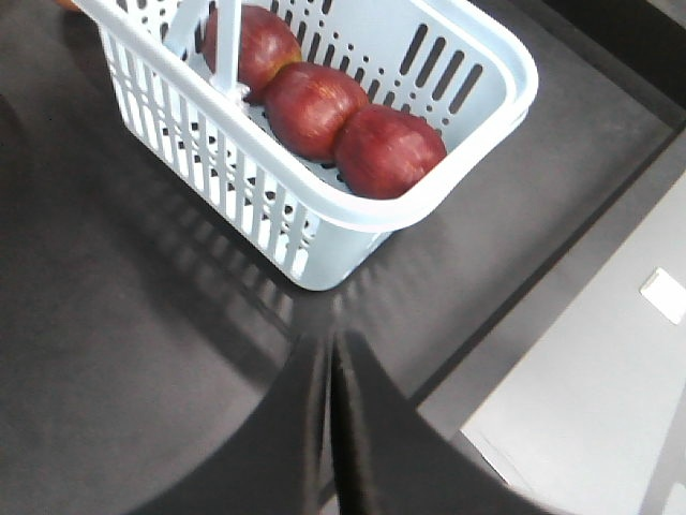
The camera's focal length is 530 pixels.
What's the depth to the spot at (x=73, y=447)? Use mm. 298
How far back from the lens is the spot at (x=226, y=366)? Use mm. 342
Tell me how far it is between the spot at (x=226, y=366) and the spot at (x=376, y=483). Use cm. 29.2
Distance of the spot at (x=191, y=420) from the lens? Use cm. 32.0
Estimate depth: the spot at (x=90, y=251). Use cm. 36.3
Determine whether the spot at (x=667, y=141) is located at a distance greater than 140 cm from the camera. No
